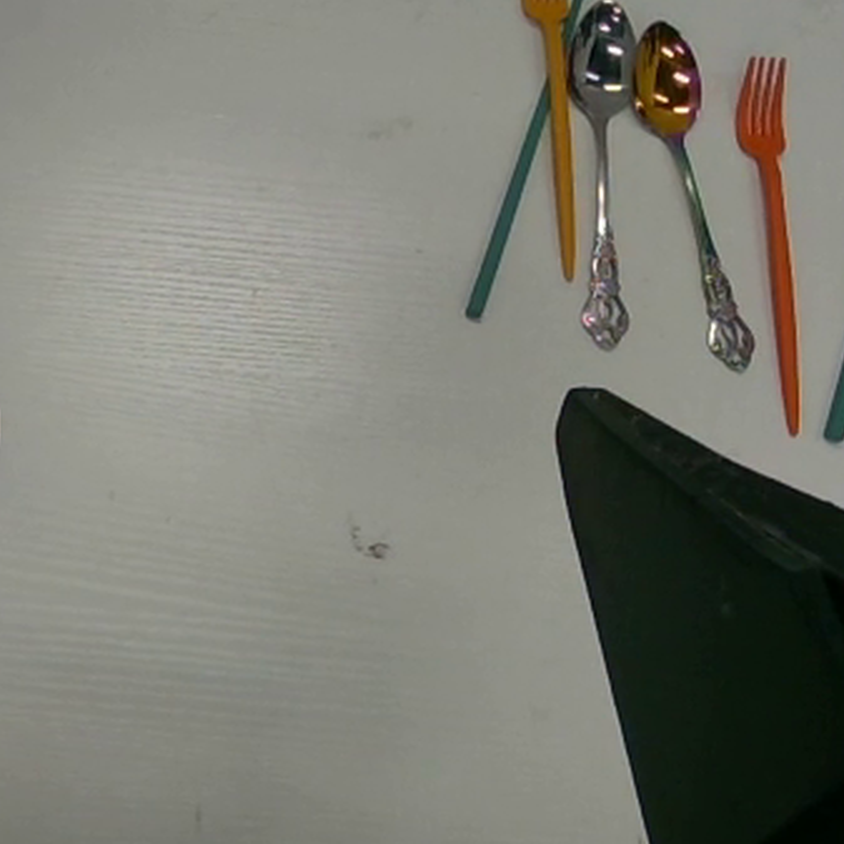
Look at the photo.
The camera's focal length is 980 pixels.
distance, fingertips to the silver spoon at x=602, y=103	348 mm
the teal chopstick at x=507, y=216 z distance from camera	438 mm
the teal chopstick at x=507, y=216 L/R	Right
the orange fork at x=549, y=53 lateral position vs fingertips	117 mm to the right
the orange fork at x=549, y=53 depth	463 mm
